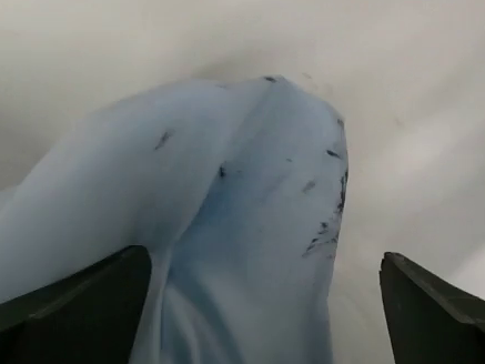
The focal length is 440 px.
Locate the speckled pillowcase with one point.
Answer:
[235,275]

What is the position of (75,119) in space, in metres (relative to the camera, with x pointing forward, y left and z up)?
(0.324, 0.118, 0.044)

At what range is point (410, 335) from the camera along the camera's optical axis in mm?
110

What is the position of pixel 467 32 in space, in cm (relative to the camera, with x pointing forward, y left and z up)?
(40.0, -21.1, 14.0)

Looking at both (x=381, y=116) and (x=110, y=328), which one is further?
(x=381, y=116)

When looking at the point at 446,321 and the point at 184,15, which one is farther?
the point at 184,15

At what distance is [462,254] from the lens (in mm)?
415

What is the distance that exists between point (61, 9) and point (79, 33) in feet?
0.062

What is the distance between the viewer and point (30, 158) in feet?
1.049

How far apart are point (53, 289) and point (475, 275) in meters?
0.429

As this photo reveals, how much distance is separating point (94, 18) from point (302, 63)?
0.159m

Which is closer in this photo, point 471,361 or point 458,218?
point 471,361

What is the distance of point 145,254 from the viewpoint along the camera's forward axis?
0.149 m

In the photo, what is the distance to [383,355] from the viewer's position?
0.398 metres

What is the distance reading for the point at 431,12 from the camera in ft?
1.277

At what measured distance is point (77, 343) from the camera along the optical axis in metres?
0.100

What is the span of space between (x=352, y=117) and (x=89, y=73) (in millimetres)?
211

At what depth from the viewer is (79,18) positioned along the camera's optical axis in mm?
322
